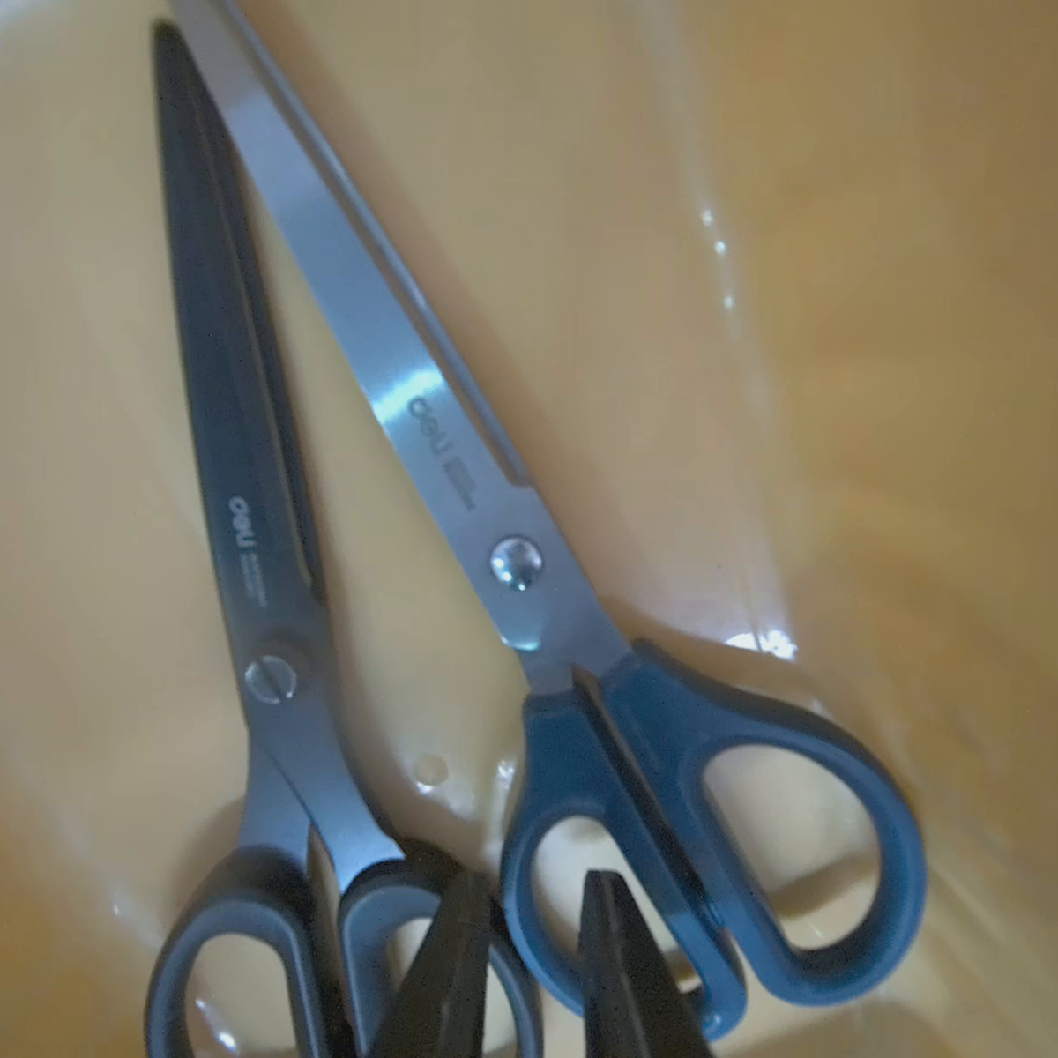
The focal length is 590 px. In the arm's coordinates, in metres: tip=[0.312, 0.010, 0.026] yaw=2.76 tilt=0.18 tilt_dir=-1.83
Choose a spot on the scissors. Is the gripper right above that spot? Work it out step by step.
Scissors: pixel (628, 721)
Where the gripper would land: (547, 862)
Offset right in the image ~ 0.013 m
Offset up in the image ~ 0.024 m
Image right, in the arm's axes = (cos(yaw), sin(yaw)) = (cos(2.76), sin(2.76)) = (-0.928, 0.372)
Image up, in the arm's axes = (-sin(yaw), cos(yaw)) = (-0.372, -0.928)
Move = offset right * image right + offset up * image up = 0.013 * (-0.928, 0.372) + 0.024 * (-0.372, -0.928) = (-0.021, -0.017) m
Goal = tip + move = (0.312, 0.010) + (-0.021, -0.017) = (0.291, -0.007) m
Length of the move = sqrt((-0.021)**2 + (-0.017)**2) = 0.027 m
Lined up (within 0.02 m)? 0.027 >= 0.02, so no
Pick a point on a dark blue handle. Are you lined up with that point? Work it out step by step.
Dark blue handle: pixel (687, 718)
Where the gripper would land: (547, 862)
Offset right in the image ~ 0.021 m
Offset up in the image ~ 0.025 m
Image right, in the arm's axes = (cos(yaw), sin(yaw)) = (cos(2.76), sin(2.76)) = (-0.928, 0.372)
Image up, in the arm's axes = (-sin(yaw), cos(yaw)) = (-0.372, -0.928)
Move = offset right * image right + offset up * image up = 0.021 * (-0.928, 0.372) + 0.025 * (-0.372, -0.928) = (-0.029, -0.015) m
Goal = tip + move = (0.312, 0.010) + (-0.029, -0.015) = (0.283, -0.005) m
Length of the move = sqrt((-0.029)**2 + (-0.015)**2) = 0.033 m
Lined up (within 0.02 m)? 0.033 >= 0.02, so no
